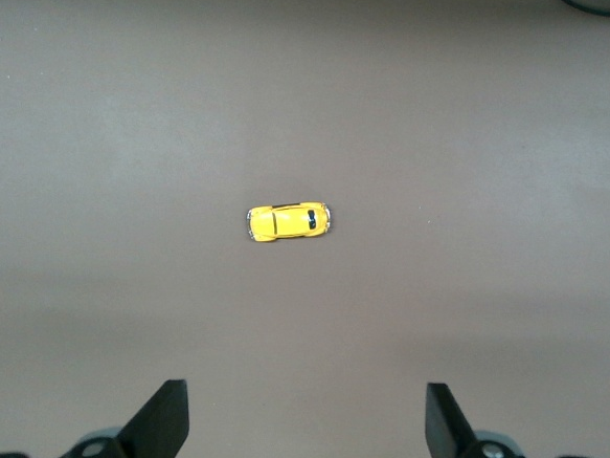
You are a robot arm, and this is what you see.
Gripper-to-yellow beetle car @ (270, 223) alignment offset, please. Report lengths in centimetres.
left by 7.5 centimeters; up by 4.2 centimeters
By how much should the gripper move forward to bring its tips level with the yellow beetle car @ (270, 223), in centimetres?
38.4 centimeters
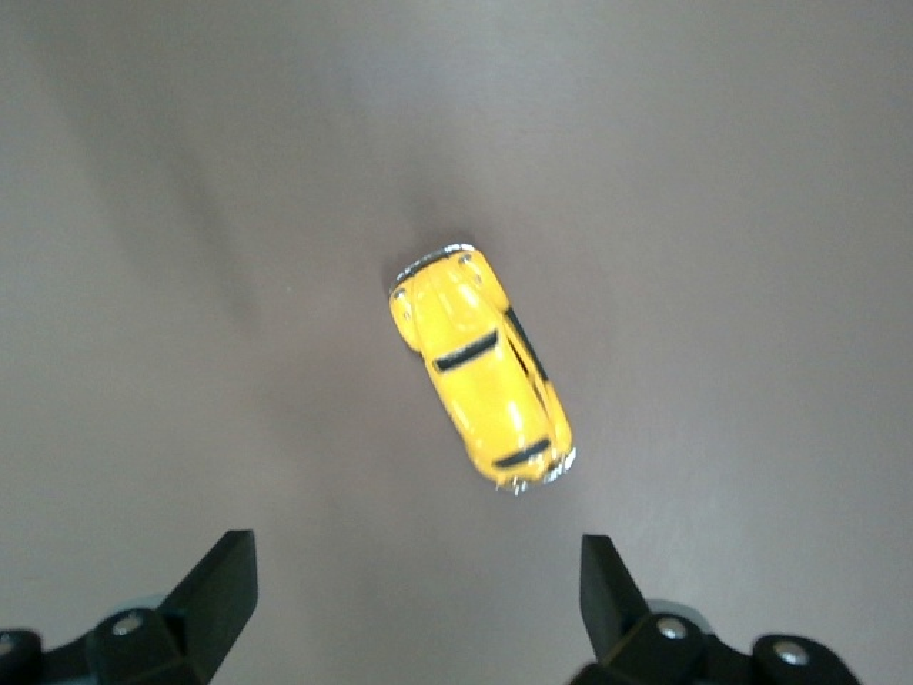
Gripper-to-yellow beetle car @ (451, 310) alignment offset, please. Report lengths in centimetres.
right by 0.8 centimeters; up by 6.7 centimeters
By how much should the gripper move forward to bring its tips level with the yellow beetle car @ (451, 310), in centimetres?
6.2 centimeters
